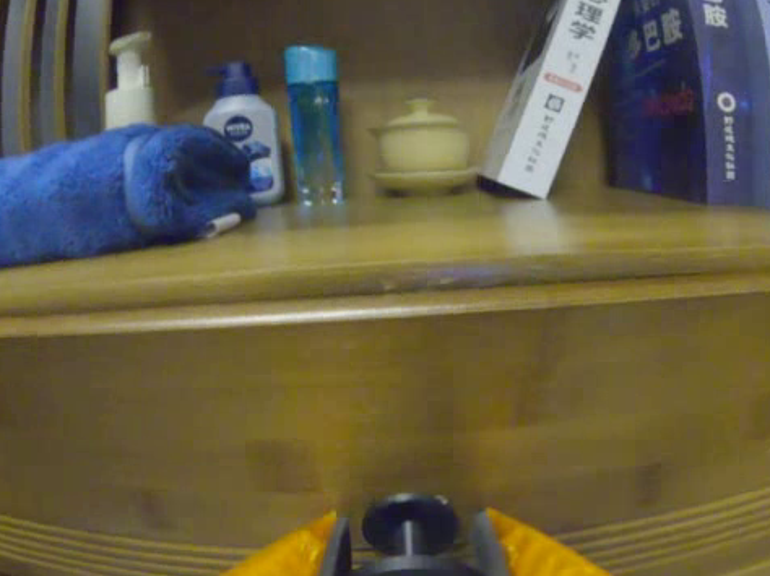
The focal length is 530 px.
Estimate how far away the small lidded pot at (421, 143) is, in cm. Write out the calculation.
True span ≈ 6.6 cm
Edge pixels: (377, 149), (469, 142)
Apparent span = √((469 - 377)² + (149 - 142)²) = 92 px
Distance = focal length × true span / apparent span = 530 × 6.6 / 92 = 38.0 cm
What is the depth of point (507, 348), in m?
0.140
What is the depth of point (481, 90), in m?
0.439
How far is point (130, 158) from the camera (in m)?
0.184
